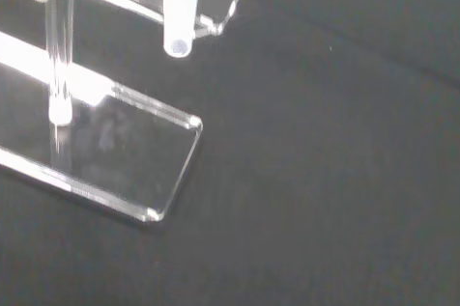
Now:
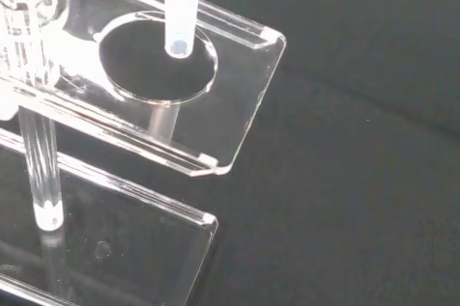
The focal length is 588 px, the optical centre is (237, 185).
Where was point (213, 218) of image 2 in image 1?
[198, 121]
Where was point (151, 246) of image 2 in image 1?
[146, 142]
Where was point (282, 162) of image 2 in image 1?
[258, 79]
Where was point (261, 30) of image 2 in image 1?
out of view
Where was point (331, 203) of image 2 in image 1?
[300, 113]
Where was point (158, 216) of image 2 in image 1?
[152, 118]
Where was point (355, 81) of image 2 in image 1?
[321, 14]
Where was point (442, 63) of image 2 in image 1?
[397, 1]
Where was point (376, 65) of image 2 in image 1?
[339, 1]
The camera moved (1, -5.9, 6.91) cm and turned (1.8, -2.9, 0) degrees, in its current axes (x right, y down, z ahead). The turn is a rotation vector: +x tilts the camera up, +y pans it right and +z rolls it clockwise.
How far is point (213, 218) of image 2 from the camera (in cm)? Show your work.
Match in image 1: (198, 121)
Lens distortion: small
With the camera's turn undone = (198, 121) rotated by (-1.8, 2.9, 0) degrees = (228, 140)
Parallax in y = 140 - 218 = -78 px
Pixels from centre = 140 - 185 = -45 px
Depth = (focal length * move down - pixels from centre * move ahead) / parallax = (588 * (-5.9) - (-45) * 6.91) / (-78) = (-3469.2 - (-310.95)) / (-78) = -3158.25 / (-78) = 40.5 cm
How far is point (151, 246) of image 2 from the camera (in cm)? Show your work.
Match in image 1: (146, 142)
Lens distortion: small
With the camera's turn undone = (146, 142) rotated by (-1.8, 2.9, 0) degrees = (176, 161)
Parallax in y = 161 - 246 = -85 px
Pixels from centre = 161 - 185 = -24 px
Depth = (focal length * move down - pixels from centre * move ahead) / parallax = (588 * (-5.9) - (-24) * 6.91) / (-85) = (-3469.2 - (-165.84)) / (-85) = -3303.36 / (-85) = 38.9 cm
